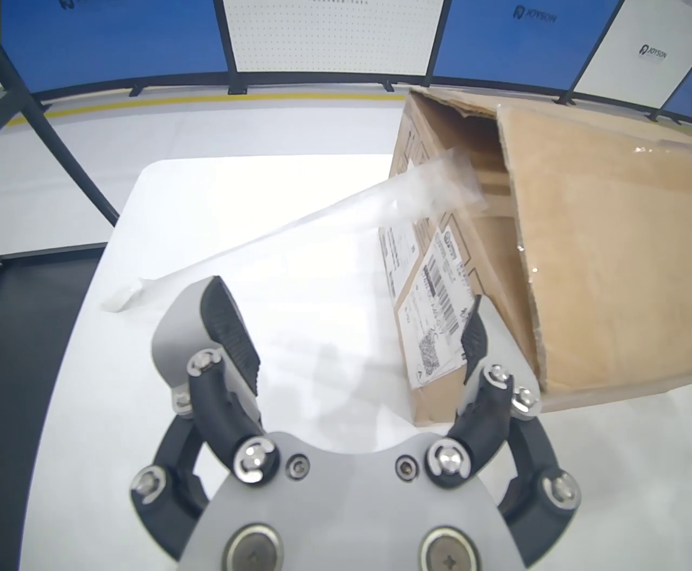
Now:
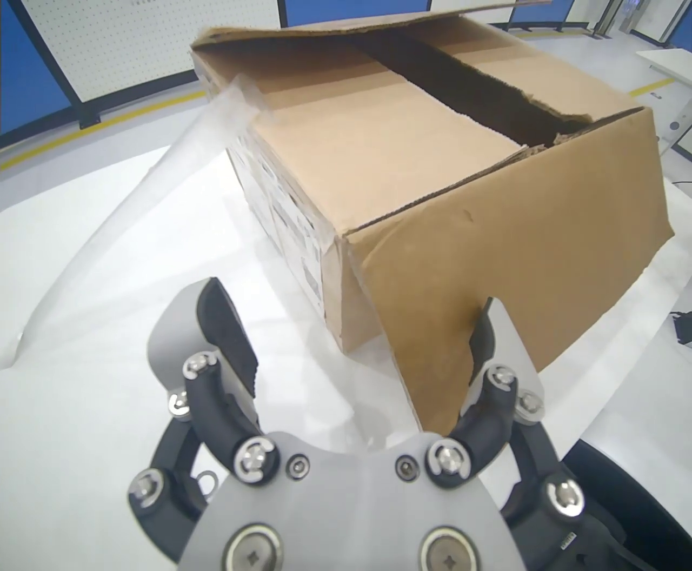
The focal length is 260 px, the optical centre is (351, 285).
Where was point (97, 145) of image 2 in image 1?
[237, 114]
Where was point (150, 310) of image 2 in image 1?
[266, 312]
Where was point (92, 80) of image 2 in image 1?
[253, 55]
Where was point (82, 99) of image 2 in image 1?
[238, 69]
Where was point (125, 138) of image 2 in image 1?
[261, 116]
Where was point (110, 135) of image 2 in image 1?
[250, 109]
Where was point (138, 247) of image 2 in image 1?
[271, 246]
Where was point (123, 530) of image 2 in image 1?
hidden
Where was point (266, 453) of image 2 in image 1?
on the gripper
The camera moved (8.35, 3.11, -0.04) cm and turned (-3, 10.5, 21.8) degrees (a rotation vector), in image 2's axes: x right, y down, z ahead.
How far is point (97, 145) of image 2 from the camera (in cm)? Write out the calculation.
Same point in image 1: (237, 114)
Lens distortion: too large to triangulate
Depth ≈ 146.4 cm
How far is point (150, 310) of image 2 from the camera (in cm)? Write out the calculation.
Same point in image 1: (266, 312)
Lens distortion: too large to triangulate
Depth ≈ 25.6 cm
